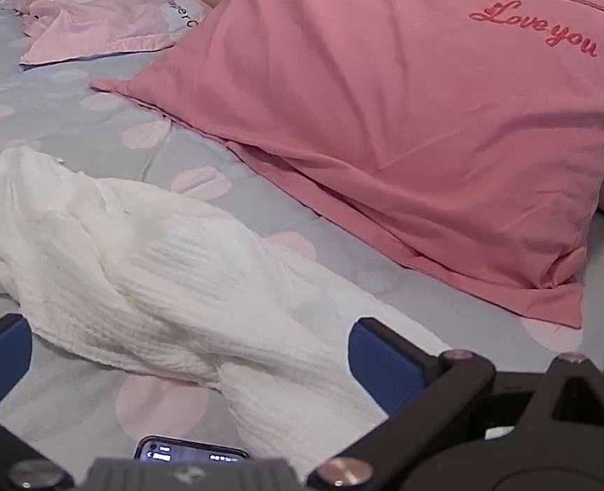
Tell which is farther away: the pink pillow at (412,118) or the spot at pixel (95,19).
I think the spot at pixel (95,19).
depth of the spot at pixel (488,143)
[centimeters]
Roughly 48.5 cm.
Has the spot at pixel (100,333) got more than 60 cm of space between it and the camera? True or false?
false
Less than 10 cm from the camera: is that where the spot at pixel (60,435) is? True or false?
false
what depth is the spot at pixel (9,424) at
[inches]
Roughly 12.0 in from the viewpoint.
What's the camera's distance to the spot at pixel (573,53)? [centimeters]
About 48.0 cm from the camera.
